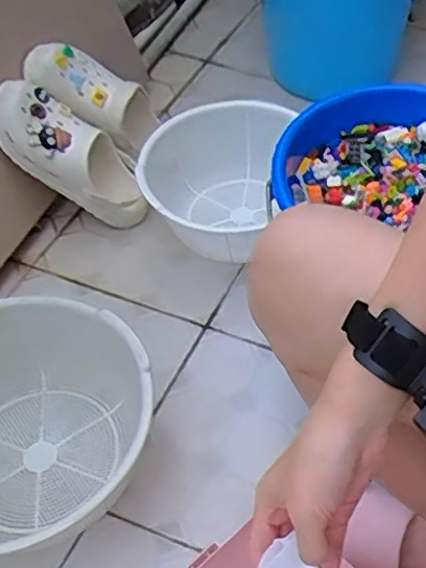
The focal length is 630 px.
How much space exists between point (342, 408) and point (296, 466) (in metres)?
0.048

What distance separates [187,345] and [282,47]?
65.8 cm

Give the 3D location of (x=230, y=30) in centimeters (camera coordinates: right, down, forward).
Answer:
(4.7, -54.6, 148.5)

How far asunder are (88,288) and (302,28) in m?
0.655

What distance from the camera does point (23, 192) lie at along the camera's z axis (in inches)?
41.22

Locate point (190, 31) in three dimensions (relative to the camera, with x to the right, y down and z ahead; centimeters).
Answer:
(-3.8, -53.2, 146.9)

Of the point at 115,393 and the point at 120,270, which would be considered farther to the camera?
the point at 120,270

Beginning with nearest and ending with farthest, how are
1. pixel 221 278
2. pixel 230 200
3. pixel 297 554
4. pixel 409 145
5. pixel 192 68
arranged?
pixel 297 554, pixel 409 145, pixel 221 278, pixel 230 200, pixel 192 68

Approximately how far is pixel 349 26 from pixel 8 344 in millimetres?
869

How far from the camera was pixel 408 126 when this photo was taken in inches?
31.66

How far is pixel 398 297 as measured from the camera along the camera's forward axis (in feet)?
1.151

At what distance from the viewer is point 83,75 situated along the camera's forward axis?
3.524 feet

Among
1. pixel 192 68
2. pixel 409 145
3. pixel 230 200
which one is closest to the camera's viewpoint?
pixel 409 145

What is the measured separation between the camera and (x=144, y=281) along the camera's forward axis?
3.309ft

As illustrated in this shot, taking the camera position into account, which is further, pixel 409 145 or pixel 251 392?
pixel 251 392

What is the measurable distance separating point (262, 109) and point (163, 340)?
46.9 cm

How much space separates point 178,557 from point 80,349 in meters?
0.335

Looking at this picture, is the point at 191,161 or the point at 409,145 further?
the point at 191,161

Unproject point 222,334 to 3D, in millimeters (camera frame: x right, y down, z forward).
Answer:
(17, 77, 937)

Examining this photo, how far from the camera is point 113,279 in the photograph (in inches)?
39.77

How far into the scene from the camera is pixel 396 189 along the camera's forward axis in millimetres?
736

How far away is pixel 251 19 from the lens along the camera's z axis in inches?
59.39

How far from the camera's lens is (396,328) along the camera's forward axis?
346mm
